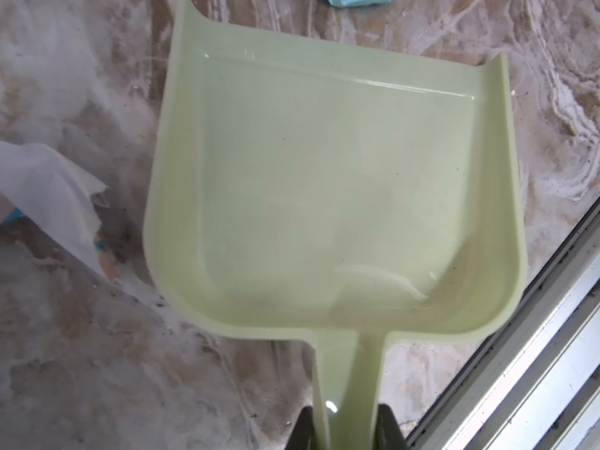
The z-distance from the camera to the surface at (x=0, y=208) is 12 centimeters.
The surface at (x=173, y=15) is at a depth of 14 centimeters.
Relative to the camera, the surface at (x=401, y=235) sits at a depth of 12 centimeters.
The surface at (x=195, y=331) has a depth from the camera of 13 centimeters.
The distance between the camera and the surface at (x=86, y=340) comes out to 13 centimeters.
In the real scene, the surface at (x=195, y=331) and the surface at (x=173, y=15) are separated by 12 centimeters, point to point.
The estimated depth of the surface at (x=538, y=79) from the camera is 13 centimeters.
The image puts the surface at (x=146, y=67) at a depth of 14 centimeters.
